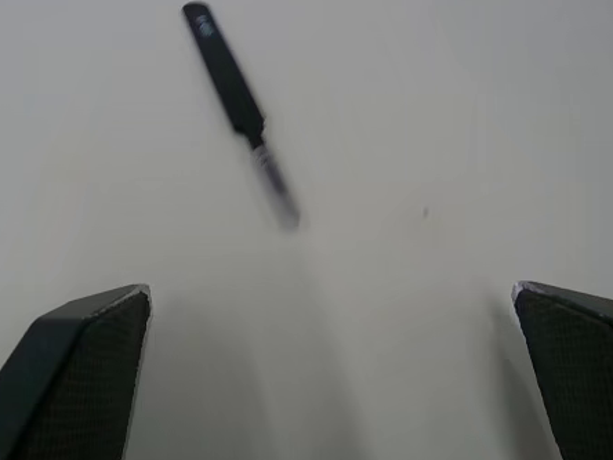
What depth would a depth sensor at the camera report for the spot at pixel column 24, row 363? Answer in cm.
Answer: 6.3 cm
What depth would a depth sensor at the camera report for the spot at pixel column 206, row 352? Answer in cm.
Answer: 10.2 cm
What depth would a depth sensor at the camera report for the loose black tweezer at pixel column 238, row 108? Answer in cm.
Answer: 13.9 cm
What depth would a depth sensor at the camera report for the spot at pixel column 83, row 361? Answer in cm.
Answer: 6.8 cm
